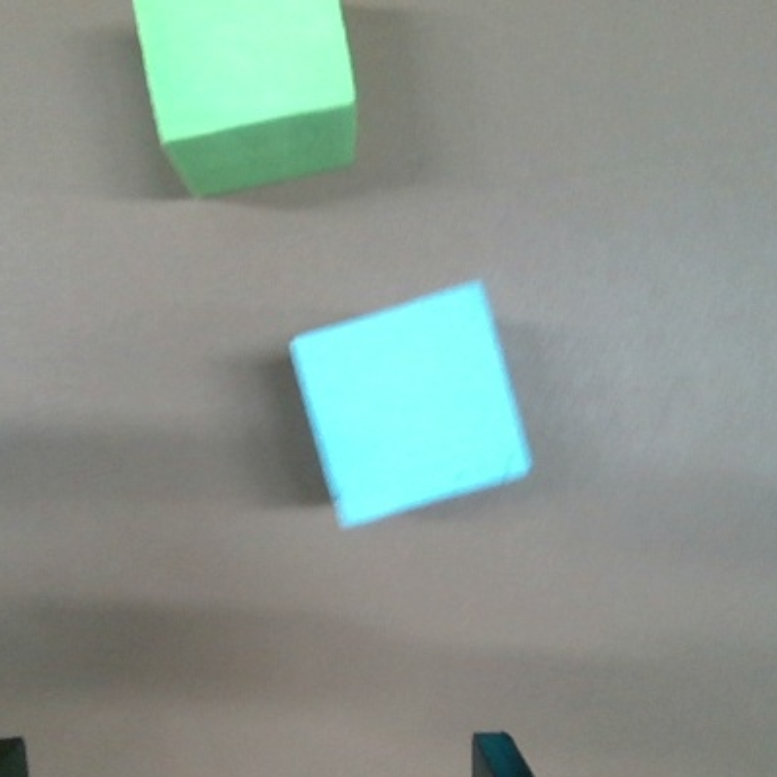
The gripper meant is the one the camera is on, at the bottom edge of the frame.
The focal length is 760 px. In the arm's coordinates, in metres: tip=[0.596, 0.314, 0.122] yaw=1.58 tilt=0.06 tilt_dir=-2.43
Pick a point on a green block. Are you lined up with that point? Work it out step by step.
Green block: at (248, 76)
Where the gripper would land: (284, 603)
Error right in the picture ≈ -0.004 m
Error up in the picture ≈ 0.167 m
Picture right, in the arm's axes = (cos(yaw), sin(yaw)) = (cos(1.58), sin(1.58)) = (-0.009, 1.000)
Picture up, in the arm's axes = (-sin(yaw), cos(yaw)) = (-1.000, -0.009)
Move = error right * picture right + error up * picture up = -0.004 * (-0.009, 1.000) + 0.167 * (-1.000, -0.009) = (-0.167, -0.006) m
Goal = tip + move = (0.596, 0.314) + (-0.167, -0.006) = (0.429, 0.308) m
Distance to move = sqrt((-0.167)^2 + (-0.006)^2) = 0.167 m
Lined up (within 0.02 m)? 0.167 >= 0.02, so no
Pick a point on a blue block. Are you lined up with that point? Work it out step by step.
Blue block: at (407, 398)
Where the gripper would land: (284, 603)
Error right in the picture ≈ 0.041 m
Error up in the picture ≈ 0.077 m
Picture right, in the arm's axes = (cos(yaw), sin(yaw)) = (cos(1.58), sin(1.58)) = (-0.009, 1.000)
Picture up, in the arm's axes = (-sin(yaw), cos(yaw)) = (-1.000, -0.009)
Move = error right * picture right + error up * picture up = 0.041 * (-0.009, 1.000) + 0.077 * (-1.000, -0.009) = (-0.077, 0.040) m
Goal = tip + move = (0.596, 0.314) + (-0.077, 0.040) = (0.519, 0.354) m
Distance to move = sqrt((-0.077)^2 + 0.040^2) = 0.087 m
Lined up (within 0.02 m)? 0.087 >= 0.02, so no
